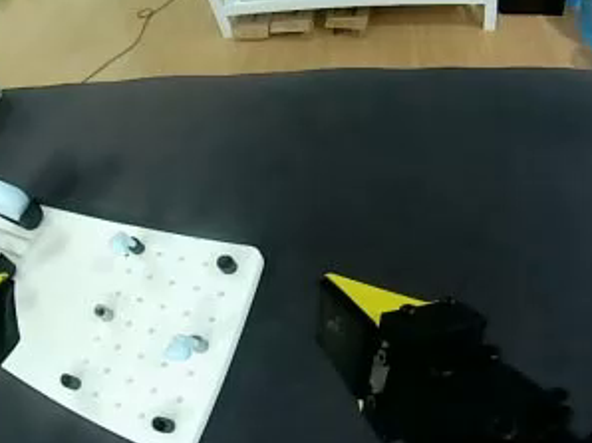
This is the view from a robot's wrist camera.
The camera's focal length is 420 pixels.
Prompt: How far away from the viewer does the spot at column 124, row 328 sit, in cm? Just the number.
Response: 28.3

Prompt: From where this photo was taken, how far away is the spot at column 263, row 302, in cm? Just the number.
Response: 28.8

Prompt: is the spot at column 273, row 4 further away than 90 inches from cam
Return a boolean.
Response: false

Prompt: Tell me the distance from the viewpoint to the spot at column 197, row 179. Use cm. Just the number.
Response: 35.3

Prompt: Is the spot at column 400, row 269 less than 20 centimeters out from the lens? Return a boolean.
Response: false

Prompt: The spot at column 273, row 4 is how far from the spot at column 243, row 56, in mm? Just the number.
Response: 252

